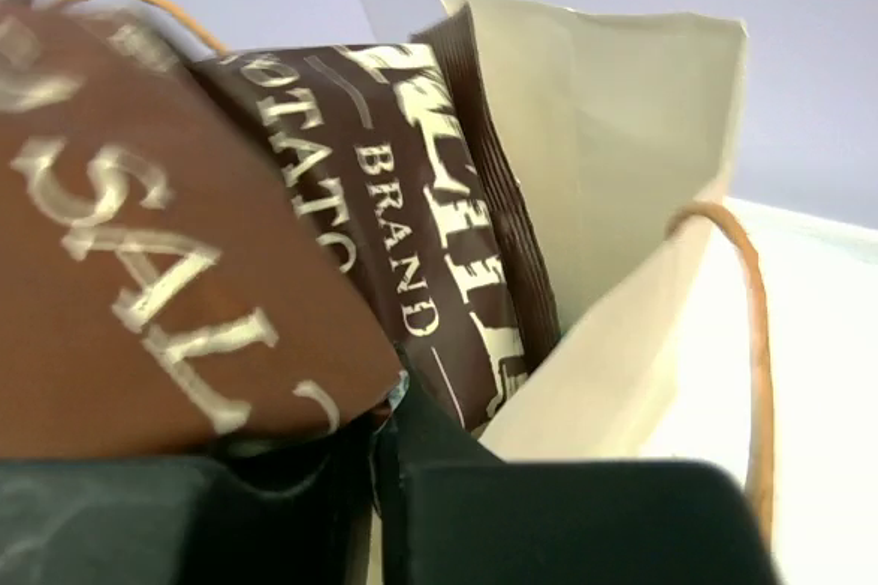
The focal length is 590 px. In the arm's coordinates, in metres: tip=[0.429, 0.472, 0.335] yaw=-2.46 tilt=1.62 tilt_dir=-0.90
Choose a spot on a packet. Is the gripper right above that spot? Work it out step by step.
Packet: pixel (132, 249)
Spot straight below the gripper: (381, 357)
Offset right in the image ~ -0.006 m
Offset up in the image ~ -0.033 m, ignoring height (the point only appears above the landing spot because of the viewpoint)
Image right, in the arm's axes = (cos(yaw), sin(yaw)) = (cos(-2.46), sin(-2.46)) = (-0.777, -0.630)
Image up, in the arm's axes = (-sin(yaw), cos(yaw)) = (0.630, -0.777)
Move = offset right * image right + offset up * image up = -0.006 * (-0.777, -0.630) + (-0.033) * (0.630, -0.777) = (-0.016, 0.029) m
Target = tip + move = (0.429, 0.472) + (-0.016, 0.029) = (0.413, 0.501) m
Length of the move = sqrt((-0.016)**2 + 0.029**2) = 0.033 m
Lined up (within 0.02 m)? 0.033 >= 0.02, so no
